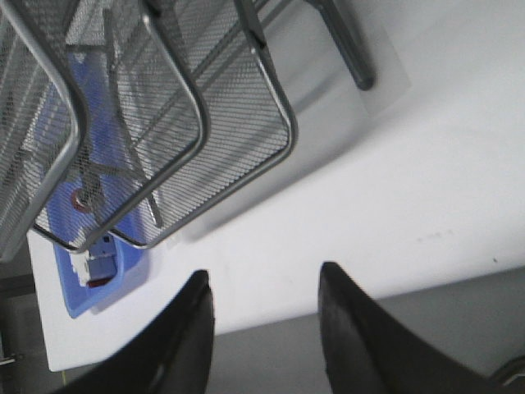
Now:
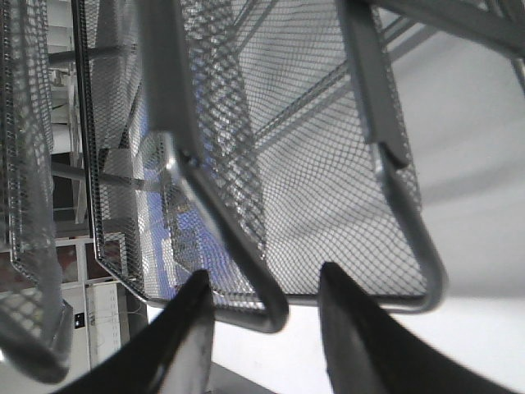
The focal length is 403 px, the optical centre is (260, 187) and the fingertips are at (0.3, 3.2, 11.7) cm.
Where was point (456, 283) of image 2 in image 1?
[310, 163]
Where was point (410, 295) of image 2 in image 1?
[280, 150]
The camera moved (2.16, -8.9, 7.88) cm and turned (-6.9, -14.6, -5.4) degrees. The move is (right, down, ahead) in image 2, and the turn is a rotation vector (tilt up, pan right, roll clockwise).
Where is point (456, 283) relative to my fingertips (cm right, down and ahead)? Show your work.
Match in image 1: (310, 163)
Lens distortion: small
With the camera's turn undone = (310, 163) rotated by (6.9, 14.6, 5.4) degrees = (426, 121)
Shift in y = 121 - 283 = -162 px
Pixels from centre = 121 - 187 = -66 px
Depth = (focal length * move down - pixels from centre * move ahead) / shift = (403 * (-8.9) - (-66) * 7.88) / (-162) = (-3586.7 - (-520.08)) / (-162) = -3066.62 / (-162) = 18.9 cm
Right of the camera = (x - centre x) * depth / focal length = (456 - 260) * 18.9 / 403 = 9.2 cm
Down from the camera = (y - centre y) * depth / focal length = (283 - 187) * 18.9 / 403 = 4.5 cm
From the fingertips = (right, down, depth) - fingertips = (9.2, 4.5, 18.9) - (0.3, 3.2, 11.7) = (8.9, 1.3, 7.2) cm
If I closed now, would that point be between the fingertips? no
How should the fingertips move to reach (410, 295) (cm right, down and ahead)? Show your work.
Match in image 1: (280, 150)
Lens distortion: small
With the camera's turn undone = (280, 150) rotated by (6.9, 14.6, 5.4) degrees = (394, 104)
Shift in y = 104 - 295 = -191 px
Pixels from centre = 104 - 187 = -83 px
Depth = (focal length * move down - pixels from centre * move ahead) / shift = (403 * (-8.9) - (-83) * 7.88) / (-191) = (-3586.7 - (-654.04)) / (-191) = -2932.66 / (-191) = 15.4 cm
Right of the camera = (x - centre x) * depth / focal length = (410 - 260) * 15.4 / 403 = 5.7 cm
Down from the camera = (y - centre y) * depth / focal length = (295 - 187) * 15.4 / 403 = 4.1 cm
From the fingertips = (right, down, depth) - fingertips = (5.7, 4.1, 15.4) - (0.3, 3.2, 11.7) = (5.4, 0.9, 3.7) cm
If I closed now, would that point be between the fingertips? no
